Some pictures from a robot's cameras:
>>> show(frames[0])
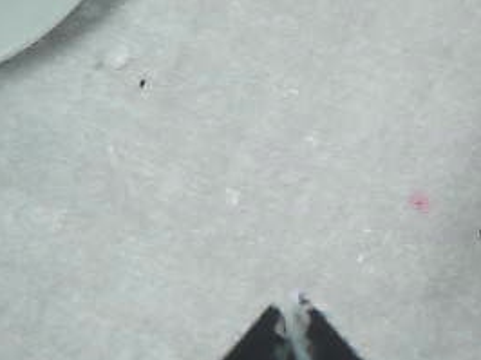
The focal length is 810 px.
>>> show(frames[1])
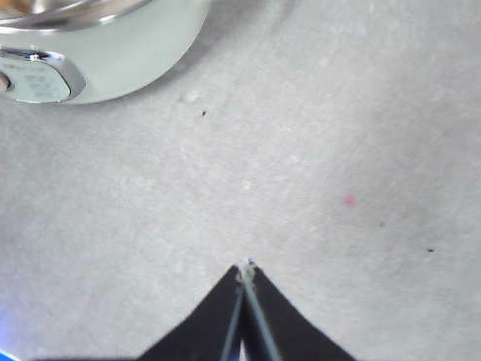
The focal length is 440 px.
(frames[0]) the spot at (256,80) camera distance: 17.3 inches
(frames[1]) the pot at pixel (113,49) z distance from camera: 12.0 inches
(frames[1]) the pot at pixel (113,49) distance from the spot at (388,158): 10.6 inches
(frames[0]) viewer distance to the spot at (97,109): 16.8 inches
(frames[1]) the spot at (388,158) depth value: 17.0 inches
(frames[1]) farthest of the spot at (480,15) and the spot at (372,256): the spot at (480,15)
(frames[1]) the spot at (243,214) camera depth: 15.8 inches
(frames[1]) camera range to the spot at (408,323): 15.9 inches
